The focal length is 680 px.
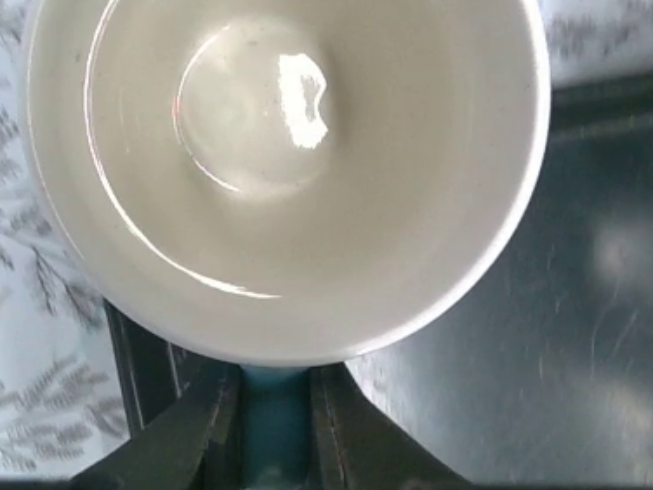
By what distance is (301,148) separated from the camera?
13.6 cm

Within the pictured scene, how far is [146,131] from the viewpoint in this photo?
12.0 centimetres

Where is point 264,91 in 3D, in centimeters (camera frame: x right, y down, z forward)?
(-1.2, -3.0, 13.2)

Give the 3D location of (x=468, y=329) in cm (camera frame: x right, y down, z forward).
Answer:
(5.5, 3.3, 26.6)

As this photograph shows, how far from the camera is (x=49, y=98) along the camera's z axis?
0.102 m

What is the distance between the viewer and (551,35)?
0.276 meters

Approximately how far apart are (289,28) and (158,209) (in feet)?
0.136

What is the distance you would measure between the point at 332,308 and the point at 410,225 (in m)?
0.021

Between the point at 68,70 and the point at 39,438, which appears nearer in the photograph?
the point at 68,70

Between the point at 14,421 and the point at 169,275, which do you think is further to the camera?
the point at 14,421

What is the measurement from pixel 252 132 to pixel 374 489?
0.262 feet

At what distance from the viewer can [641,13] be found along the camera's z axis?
281 millimetres

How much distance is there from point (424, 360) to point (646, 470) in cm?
10.3

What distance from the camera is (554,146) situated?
0.896 feet

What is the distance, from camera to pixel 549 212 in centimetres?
27.2

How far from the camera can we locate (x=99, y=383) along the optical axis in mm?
248

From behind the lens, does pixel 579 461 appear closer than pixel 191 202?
No
